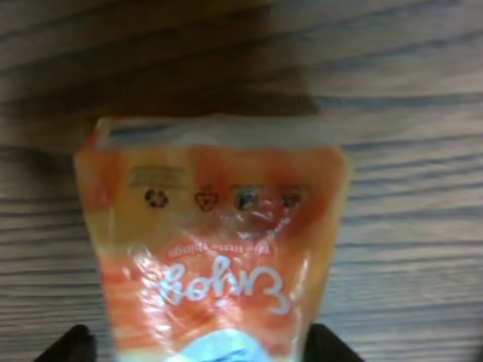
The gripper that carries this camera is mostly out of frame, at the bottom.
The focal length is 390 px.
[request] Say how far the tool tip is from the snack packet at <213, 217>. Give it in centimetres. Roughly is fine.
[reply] Approximately 4 centimetres.
